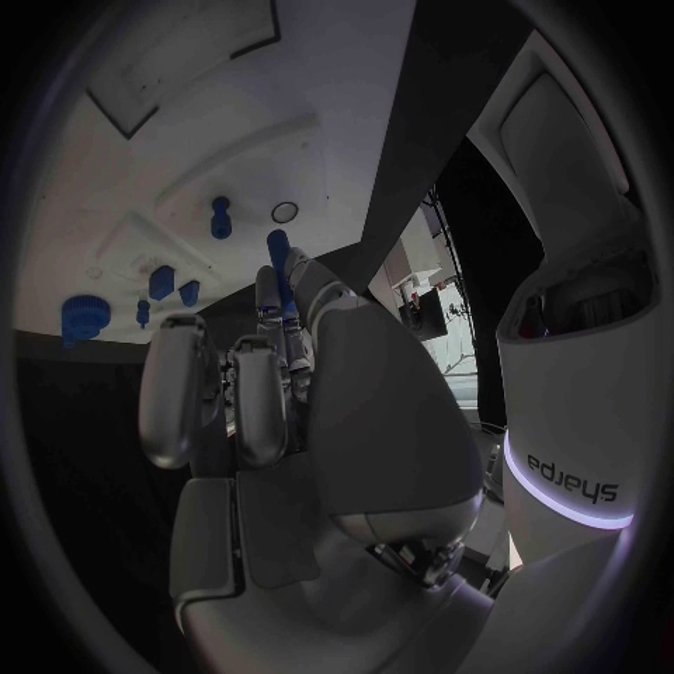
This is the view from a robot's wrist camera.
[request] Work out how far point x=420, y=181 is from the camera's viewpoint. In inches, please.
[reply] 6.6
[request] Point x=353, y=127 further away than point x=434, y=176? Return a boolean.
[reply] false
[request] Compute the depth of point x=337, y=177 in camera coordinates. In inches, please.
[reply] 5.2
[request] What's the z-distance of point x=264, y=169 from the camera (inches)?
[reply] 3.8
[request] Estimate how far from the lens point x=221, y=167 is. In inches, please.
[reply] 3.2
